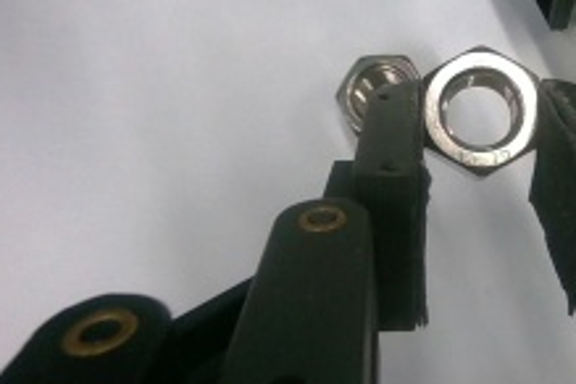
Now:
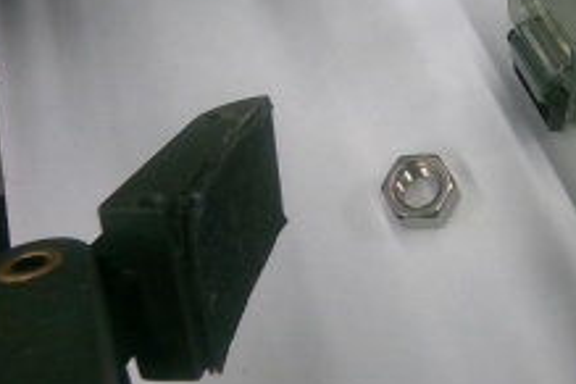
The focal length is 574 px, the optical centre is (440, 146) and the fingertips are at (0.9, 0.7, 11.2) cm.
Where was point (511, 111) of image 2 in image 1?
[502, 1]
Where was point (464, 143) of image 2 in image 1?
[440, 40]
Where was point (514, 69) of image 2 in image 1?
out of view
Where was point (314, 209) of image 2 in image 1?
[256, 119]
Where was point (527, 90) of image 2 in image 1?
out of view
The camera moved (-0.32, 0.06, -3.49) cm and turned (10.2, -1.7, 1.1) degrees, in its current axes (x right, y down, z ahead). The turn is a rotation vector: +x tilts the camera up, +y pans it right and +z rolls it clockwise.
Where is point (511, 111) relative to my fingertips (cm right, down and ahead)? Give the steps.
In image 1: (502, 1)
Lens distortion: small
Without the rotation = (502, 1) rotated by (-10.2, 1.7, -1.1) degrees = (516, 104)
Parallax in y = 104 − 111 = -7 px, too small to triangulate
Depth ≈ 19.0 cm
Right of the camera = (x − centre x) × depth ÷ focal length = (511 − 440) × 19.0 ÷ 574 = 2.4 cm
Down from the camera = (y − centre y) × depth ÷ focal length = (111 − 146) × 19.0 ÷ 574 = -1.2 cm
Offset = (right, down, depth) − fingertips = (2.4, -1.2, 19.0) − (0.9, 0.7, 11.2) = (1.5, -1.9, 7.8) cm
Between the fingers? no
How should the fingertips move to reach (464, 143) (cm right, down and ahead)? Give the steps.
In image 1: (440, 40)
Lens distortion: small
Without the rotation = (440, 40) rotated by (-10.2, 1.7, -1.1) degrees = (456, 143)
Parallax in x = 456 − 464 = -8 px, too small to triangulate
Depth ≈ 18.8 cm
Right of the camera = (x − centre x) × depth ÷ focal length = (464 − 440) × 18.8 ÷ 574 = 0.8 cm
Down from the camera = (y − centre y) × depth ÷ focal length = (143 − 146) × 18.8 ÷ 574 = -0.1 cm
Offset = (right, down, depth) − fingertips = (0.8, -0.1, 18.8) − (0.9, 0.7, 11.2) = (-0.1, -0.8, 7.6) cm
Between the fingers? no
